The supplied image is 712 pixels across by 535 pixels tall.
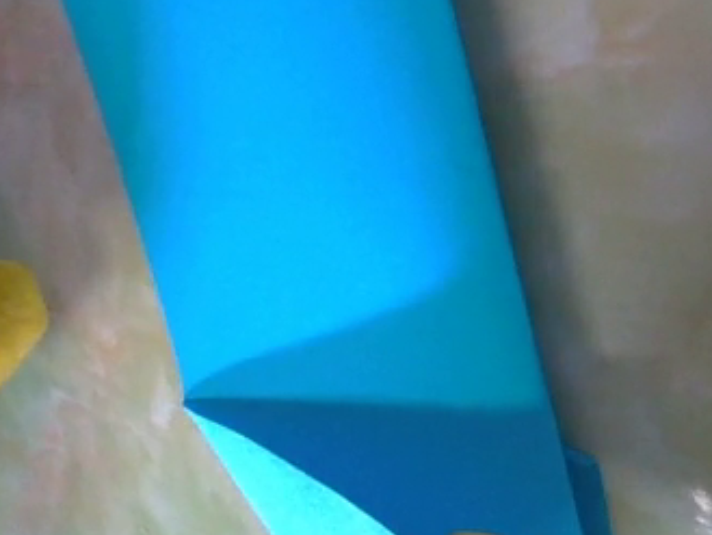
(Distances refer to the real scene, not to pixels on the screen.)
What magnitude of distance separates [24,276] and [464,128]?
11.8cm

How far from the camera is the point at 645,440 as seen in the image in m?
0.10

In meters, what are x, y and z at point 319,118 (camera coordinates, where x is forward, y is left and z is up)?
(0.127, 0.005, 0.023)

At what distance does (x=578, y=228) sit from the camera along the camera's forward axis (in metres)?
0.10

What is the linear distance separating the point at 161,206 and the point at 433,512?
7.8cm

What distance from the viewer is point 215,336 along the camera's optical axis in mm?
153

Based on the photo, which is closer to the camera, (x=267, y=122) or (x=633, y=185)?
(x=633, y=185)

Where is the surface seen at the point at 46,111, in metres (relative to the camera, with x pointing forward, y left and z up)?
(0.204, 0.073, 0.037)

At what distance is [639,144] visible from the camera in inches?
3.75

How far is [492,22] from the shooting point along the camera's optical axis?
4.21 inches

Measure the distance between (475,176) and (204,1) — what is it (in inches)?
2.34

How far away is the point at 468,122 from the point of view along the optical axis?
11.0 cm

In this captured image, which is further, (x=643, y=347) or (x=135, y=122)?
(x=135, y=122)

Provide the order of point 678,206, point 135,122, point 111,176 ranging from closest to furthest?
point 678,206, point 135,122, point 111,176

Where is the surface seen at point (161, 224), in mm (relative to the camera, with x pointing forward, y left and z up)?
(160, 36, 8)

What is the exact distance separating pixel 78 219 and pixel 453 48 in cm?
12.2

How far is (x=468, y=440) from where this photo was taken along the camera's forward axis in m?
0.11

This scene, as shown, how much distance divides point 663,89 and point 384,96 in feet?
0.14

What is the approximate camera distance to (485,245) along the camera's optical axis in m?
0.11

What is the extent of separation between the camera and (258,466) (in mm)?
144

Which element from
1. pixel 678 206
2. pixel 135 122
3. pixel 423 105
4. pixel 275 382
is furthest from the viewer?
pixel 135 122

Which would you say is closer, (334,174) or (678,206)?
(678,206)

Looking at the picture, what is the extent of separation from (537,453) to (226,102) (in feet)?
0.25
